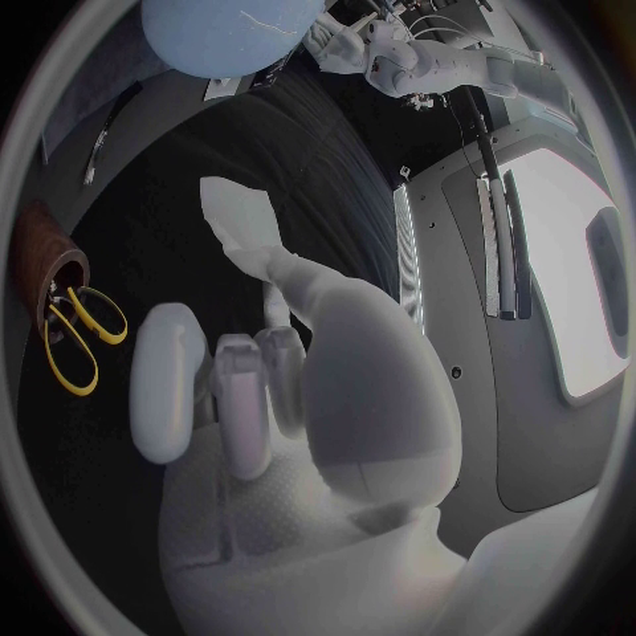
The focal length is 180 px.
Q1. Estimate the camera's range to point x=399, y=217. (Unit: meters) Digits only.
A1. 2.17

Q2. Which of point x=471, y=380 or point x=305, y=123 is the shorter distance from the camera?
A2. point x=471, y=380

Q3. Point x=431, y=184 is how far from the camera in meters? Digits only.
A3. 1.89

Q4. From where the camera stands, is point x=326, y=252 or point x=390, y=158 closer?
A4. point x=326, y=252

Q5. How far from the camera would you say point x=374, y=198 is in meters? Digits only.
A5. 1.78

Q6. what's the real distance point x=390, y=158 to point x=326, y=252
(Unit: meters) Digits only.
A6. 2.26

